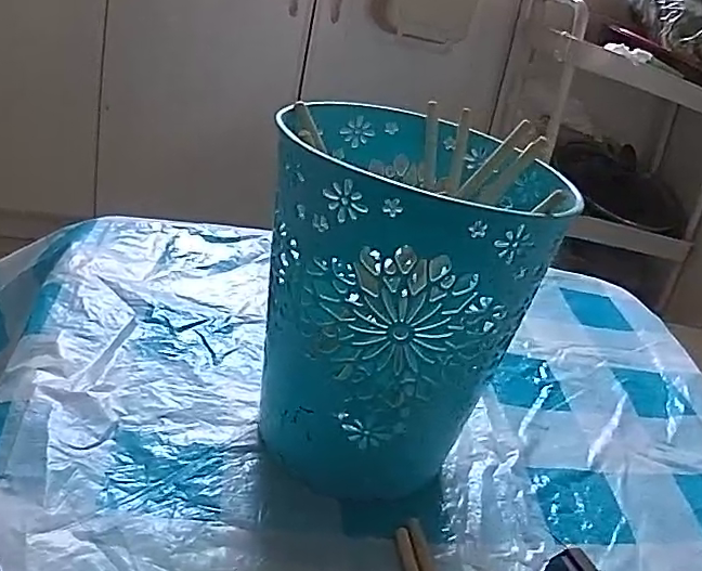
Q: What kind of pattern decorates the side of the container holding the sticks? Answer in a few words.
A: Cut-out flowers
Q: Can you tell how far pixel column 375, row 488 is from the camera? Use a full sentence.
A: The distance from the camera to pixel column 375, row 488 is 0.321 m.
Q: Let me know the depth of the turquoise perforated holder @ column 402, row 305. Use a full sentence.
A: Along the camera's viewing axis, the turquoise perforated holder @ column 402, row 305 is 0.265 m out.
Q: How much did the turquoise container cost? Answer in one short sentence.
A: The photo doesn't show its price, so I can't tell.
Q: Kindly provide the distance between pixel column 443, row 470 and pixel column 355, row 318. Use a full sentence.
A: The straight-line distance between pixel column 443, row 470 and pixel column 355, row 318 is 0.133 m.
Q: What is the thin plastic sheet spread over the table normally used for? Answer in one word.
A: Protection
